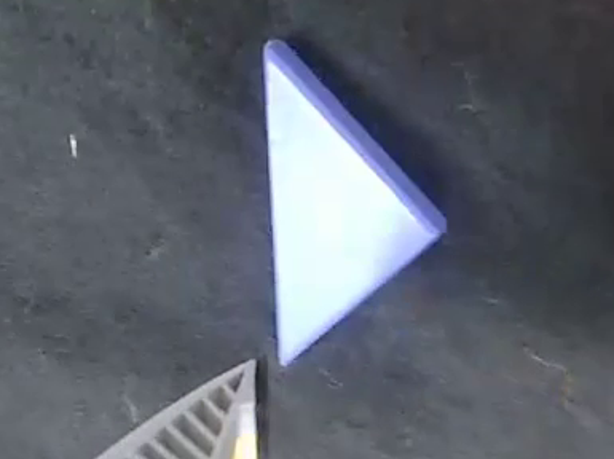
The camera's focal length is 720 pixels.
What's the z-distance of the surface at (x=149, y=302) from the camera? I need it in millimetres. Approximately 172 millimetres
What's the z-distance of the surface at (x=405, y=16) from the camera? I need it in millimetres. Approximately 139 millimetres
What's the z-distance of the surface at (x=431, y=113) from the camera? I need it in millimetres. Approximately 143 millimetres
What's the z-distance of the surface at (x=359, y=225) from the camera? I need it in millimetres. Approximately 146 millimetres
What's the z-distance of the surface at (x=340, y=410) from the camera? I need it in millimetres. Approximately 170 millimetres
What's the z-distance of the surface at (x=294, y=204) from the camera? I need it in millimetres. Approximately 149 millimetres
